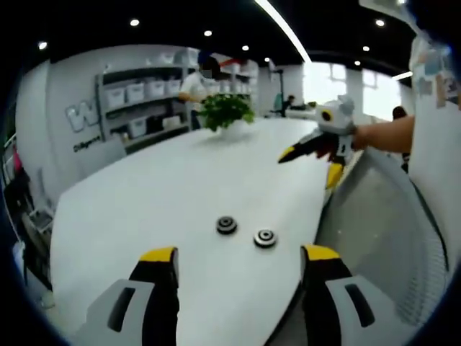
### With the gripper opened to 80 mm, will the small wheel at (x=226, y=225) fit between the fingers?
yes

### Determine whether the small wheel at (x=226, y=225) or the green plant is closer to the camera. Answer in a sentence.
That would be the small wheel.

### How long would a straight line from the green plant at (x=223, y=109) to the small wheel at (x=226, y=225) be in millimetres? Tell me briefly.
Roughly 720 mm.

